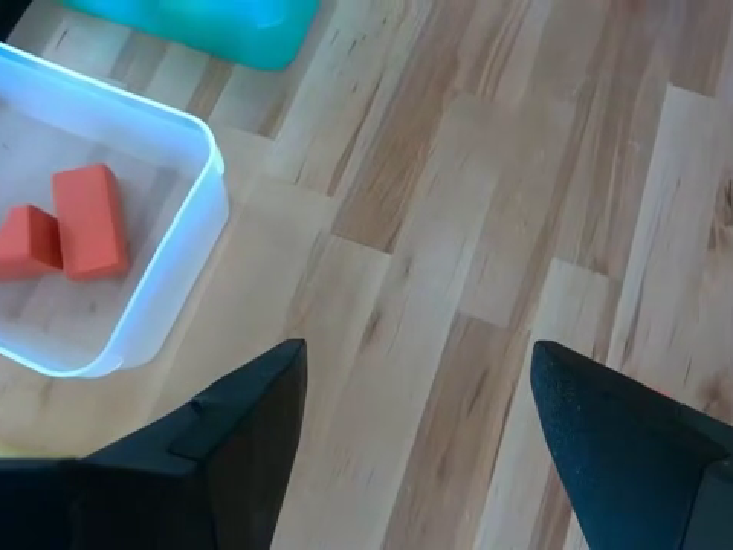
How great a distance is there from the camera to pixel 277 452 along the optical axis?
0.274 feet

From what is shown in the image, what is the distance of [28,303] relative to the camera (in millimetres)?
269

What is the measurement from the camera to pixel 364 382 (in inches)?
10.23

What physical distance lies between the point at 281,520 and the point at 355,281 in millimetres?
126

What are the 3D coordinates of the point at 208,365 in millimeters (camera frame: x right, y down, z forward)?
(-83, 48, 262)

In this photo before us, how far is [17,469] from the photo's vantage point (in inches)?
1.42

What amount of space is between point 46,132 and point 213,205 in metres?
0.128

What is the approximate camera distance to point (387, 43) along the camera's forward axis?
0.318m

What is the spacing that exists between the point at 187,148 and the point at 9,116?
11.6 centimetres

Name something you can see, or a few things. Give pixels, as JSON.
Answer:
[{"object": "clear bin", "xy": [174, 245]}]

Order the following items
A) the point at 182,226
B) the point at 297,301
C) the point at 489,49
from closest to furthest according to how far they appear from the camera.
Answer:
the point at 182,226, the point at 297,301, the point at 489,49

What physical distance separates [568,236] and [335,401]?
163 mm

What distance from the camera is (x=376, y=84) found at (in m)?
0.310

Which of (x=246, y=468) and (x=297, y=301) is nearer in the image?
(x=246, y=468)

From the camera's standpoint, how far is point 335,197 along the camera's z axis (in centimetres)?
28.9

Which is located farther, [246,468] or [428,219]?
[428,219]

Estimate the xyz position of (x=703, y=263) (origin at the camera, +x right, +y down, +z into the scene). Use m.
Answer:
(0.197, -0.007, 0.280)

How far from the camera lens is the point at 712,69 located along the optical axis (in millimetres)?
317
